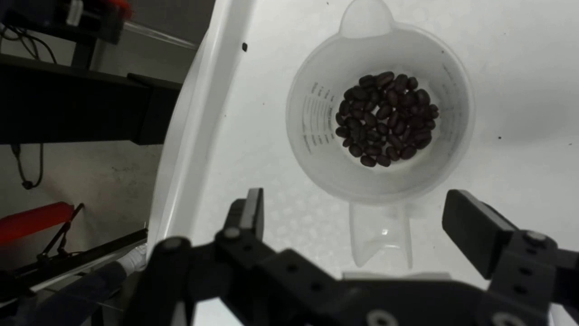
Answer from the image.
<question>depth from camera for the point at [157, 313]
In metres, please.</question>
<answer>0.083 meters</answer>
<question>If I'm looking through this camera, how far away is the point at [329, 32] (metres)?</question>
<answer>0.238 meters</answer>
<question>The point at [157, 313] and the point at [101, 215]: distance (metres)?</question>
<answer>1.534 meters</answer>
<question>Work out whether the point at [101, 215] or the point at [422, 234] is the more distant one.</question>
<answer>the point at [101, 215]</answer>
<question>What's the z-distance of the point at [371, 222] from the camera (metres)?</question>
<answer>0.243 meters</answer>
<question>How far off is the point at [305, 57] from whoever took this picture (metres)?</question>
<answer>0.245 meters</answer>
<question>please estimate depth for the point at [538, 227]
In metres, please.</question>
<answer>0.210 meters</answer>
